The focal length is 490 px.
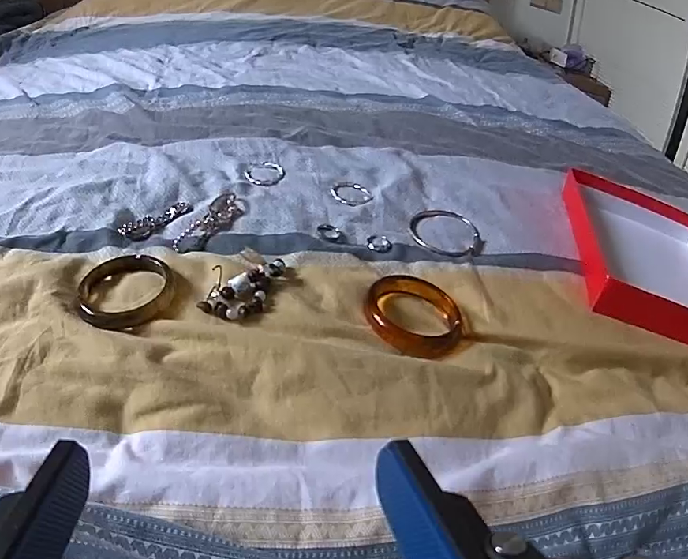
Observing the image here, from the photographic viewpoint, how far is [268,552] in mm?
200

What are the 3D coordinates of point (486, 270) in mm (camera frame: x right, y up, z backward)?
(125, 9, -411)

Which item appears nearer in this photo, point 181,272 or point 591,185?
point 181,272

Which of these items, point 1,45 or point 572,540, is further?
point 1,45

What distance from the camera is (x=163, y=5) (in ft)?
4.168

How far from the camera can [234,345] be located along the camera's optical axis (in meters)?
0.298

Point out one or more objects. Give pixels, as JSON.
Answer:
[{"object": "dark olive bangle", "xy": [125, 291]}, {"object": "silver bangle", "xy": [446, 234]}, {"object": "amber bangle", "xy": [416, 313]}, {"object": "empty red box", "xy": [652, 260]}]

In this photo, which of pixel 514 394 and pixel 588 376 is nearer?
pixel 514 394

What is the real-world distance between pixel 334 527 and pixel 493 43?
1569 mm

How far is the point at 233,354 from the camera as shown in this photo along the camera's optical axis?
293 mm

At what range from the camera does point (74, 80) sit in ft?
2.427

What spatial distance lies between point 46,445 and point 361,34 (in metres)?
1.237

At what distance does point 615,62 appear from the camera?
66.83 inches

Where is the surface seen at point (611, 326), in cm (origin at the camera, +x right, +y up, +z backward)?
(23.8, -3.5, -37.8)

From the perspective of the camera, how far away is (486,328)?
1.165 ft

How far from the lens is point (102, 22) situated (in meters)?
1.190

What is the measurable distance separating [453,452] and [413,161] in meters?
0.370

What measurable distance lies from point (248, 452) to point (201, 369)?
6.4 centimetres
